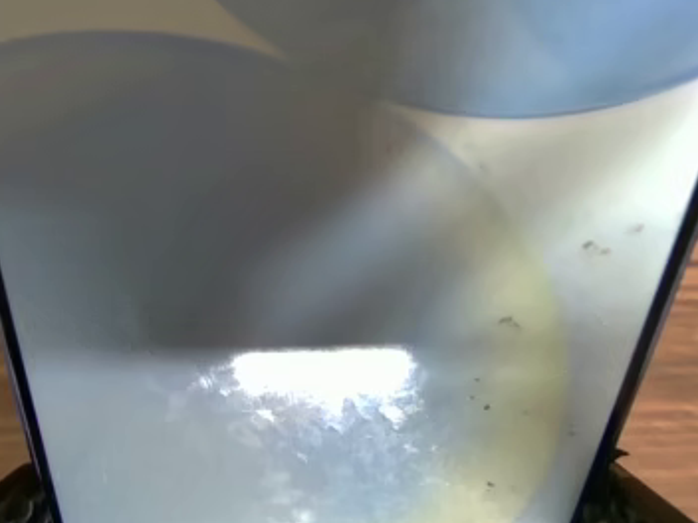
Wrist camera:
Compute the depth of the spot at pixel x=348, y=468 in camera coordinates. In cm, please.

~8.4cm

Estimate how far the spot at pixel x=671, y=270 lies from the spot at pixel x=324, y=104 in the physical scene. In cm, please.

~4.3cm

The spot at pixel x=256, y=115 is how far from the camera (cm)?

~6.1cm

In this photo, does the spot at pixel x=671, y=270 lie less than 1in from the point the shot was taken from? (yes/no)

no

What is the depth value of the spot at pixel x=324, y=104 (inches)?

~2.4in

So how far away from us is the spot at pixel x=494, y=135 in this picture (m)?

~0.064m

